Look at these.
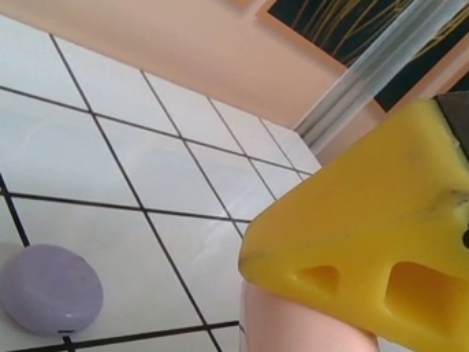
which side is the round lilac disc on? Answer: left
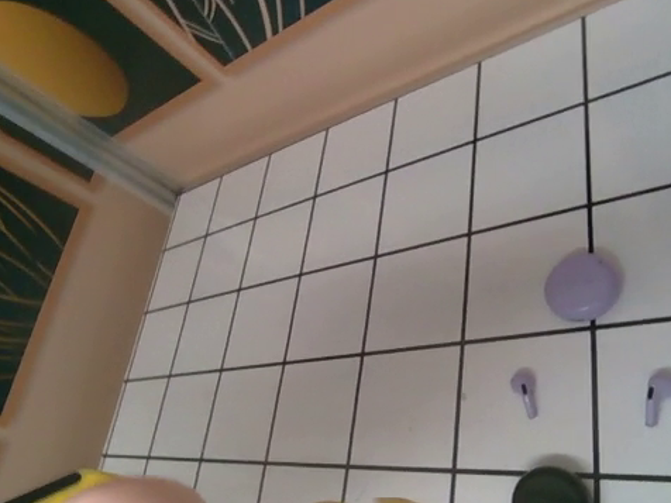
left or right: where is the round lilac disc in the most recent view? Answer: right
